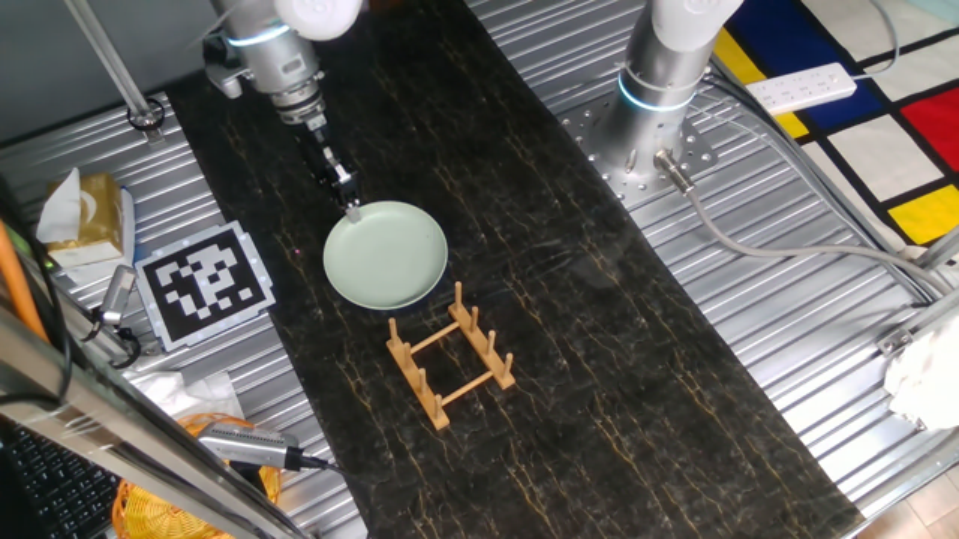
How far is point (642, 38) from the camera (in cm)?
99.4
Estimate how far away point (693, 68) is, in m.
1.00
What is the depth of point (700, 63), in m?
1.00
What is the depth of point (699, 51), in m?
0.97
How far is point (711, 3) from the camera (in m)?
0.89
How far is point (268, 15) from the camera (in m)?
0.88
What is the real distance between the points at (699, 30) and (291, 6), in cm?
53.3
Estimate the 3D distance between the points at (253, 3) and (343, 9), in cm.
16.4
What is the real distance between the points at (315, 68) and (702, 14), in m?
0.52
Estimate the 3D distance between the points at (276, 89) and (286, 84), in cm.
1.6
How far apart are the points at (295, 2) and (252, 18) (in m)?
0.14
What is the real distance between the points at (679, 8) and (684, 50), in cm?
8.0
